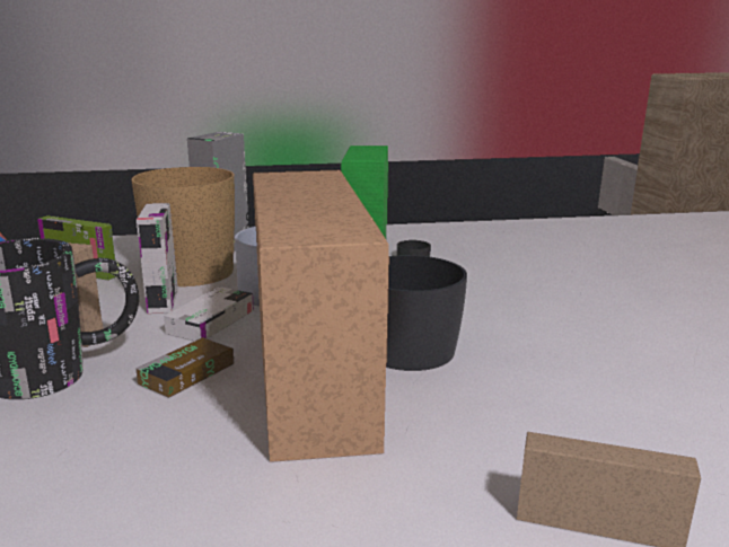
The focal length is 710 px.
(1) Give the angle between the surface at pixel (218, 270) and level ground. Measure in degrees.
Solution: 85
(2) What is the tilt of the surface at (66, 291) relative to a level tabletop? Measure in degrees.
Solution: 88
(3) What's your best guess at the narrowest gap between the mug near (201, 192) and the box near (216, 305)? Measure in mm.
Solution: 53
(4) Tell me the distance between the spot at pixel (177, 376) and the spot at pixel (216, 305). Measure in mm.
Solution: 117
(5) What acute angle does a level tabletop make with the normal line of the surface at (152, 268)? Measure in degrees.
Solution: 0
